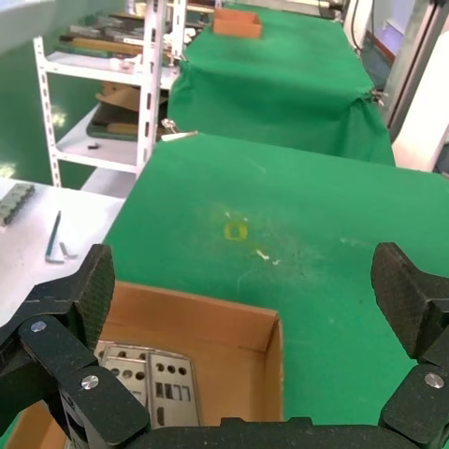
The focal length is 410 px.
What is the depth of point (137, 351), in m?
0.385
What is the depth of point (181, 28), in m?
1.293
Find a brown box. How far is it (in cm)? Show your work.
Pixel: (236, 22)
Edge pixels: (214, 20), (261, 26)
Apparent size = √((261 - 214)² + (26 - 20)²) = 47 px
Actual size ≈ 18.9 cm
Depth = focal length · actual size / apparent size = 410 · 18.9 / 47 = 164.9 cm
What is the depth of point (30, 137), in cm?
238.6
